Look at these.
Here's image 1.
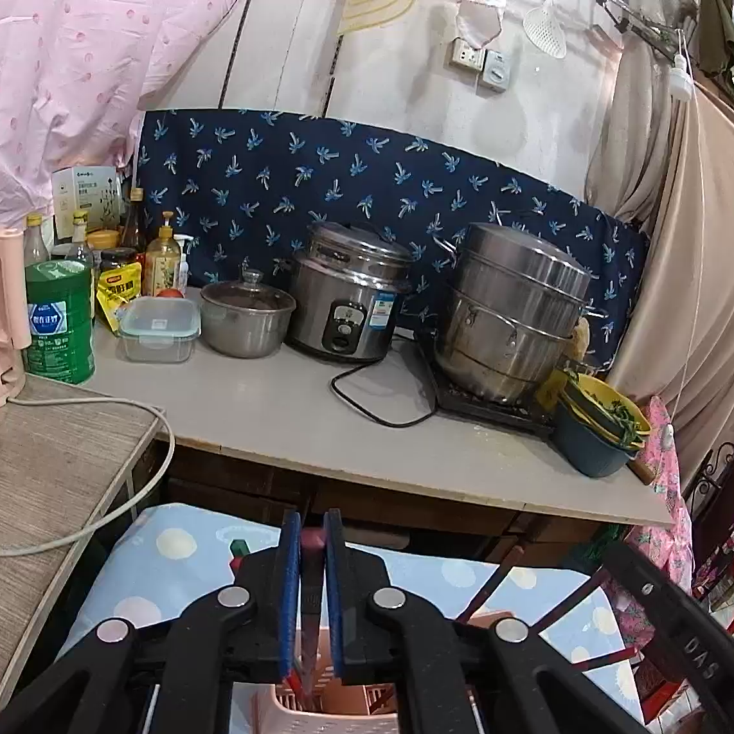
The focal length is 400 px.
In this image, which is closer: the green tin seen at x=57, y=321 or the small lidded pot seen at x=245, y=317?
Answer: green tin
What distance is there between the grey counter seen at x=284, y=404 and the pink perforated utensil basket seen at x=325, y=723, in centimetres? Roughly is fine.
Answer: 50
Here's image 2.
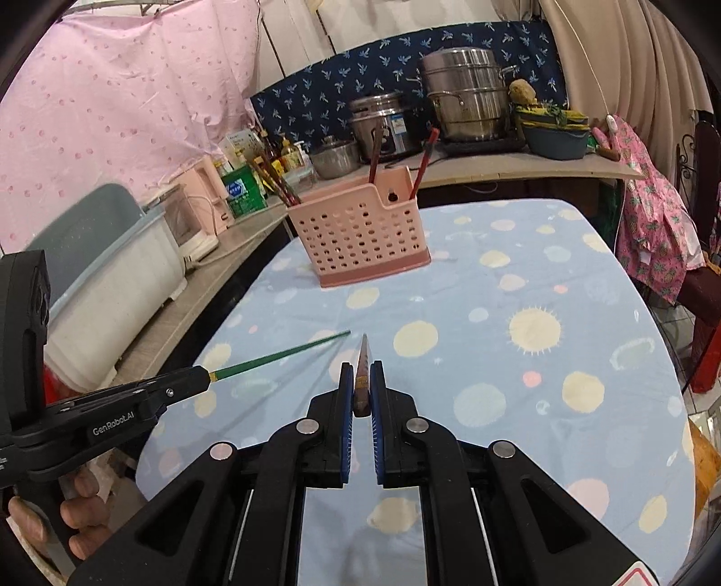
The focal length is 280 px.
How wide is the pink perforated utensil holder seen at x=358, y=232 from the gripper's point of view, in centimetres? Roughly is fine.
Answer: 18
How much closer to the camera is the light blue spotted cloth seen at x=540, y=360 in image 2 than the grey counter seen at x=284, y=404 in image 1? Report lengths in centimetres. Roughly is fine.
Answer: 41
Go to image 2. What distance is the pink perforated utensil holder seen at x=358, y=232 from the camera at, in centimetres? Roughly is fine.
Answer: 39
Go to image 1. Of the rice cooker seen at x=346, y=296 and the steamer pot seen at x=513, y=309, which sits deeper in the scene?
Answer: rice cooker
